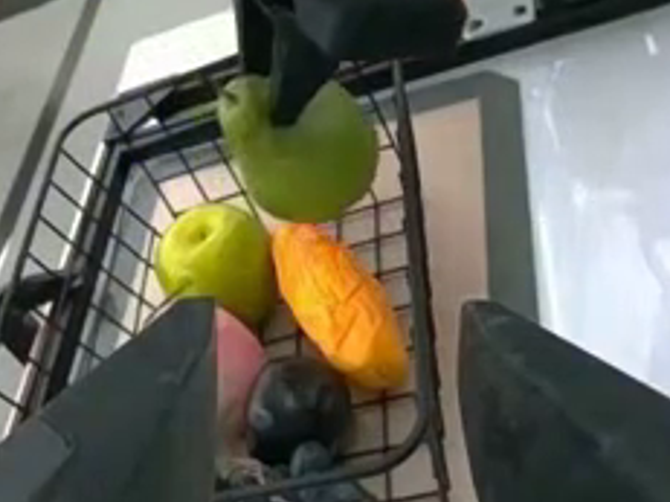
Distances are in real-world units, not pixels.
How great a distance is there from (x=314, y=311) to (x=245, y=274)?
0.064m

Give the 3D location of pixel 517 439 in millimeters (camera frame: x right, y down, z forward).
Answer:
(16, 17, 89)

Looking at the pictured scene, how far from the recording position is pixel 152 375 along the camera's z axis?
0.083m

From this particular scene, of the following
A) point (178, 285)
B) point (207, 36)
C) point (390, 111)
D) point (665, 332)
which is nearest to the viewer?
point (665, 332)

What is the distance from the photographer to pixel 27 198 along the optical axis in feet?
7.474

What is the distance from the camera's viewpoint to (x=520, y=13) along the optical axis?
619mm

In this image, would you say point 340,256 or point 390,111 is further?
point 390,111

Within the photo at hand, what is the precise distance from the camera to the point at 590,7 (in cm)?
60.2

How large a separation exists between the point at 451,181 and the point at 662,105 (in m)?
0.126

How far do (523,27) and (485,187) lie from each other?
0.413 feet

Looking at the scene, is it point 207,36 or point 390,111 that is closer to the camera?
point 390,111

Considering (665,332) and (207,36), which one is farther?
(207,36)

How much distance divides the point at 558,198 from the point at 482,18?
0.538ft

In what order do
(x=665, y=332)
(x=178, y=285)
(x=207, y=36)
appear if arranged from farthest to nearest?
(x=207, y=36) → (x=178, y=285) → (x=665, y=332)

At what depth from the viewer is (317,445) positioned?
17.46 inches

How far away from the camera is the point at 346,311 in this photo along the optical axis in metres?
0.473

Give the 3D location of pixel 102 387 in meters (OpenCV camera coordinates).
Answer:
(-0.020, 0.012, 0.080)

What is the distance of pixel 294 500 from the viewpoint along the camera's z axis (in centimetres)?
41.2

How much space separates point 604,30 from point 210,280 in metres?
0.298

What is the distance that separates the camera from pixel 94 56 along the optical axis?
2598 mm

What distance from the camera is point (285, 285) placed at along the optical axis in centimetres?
50.2

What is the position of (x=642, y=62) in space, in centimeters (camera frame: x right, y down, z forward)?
(18.3, -11.4, 57.2)

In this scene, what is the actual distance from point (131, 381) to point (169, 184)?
24.53 inches
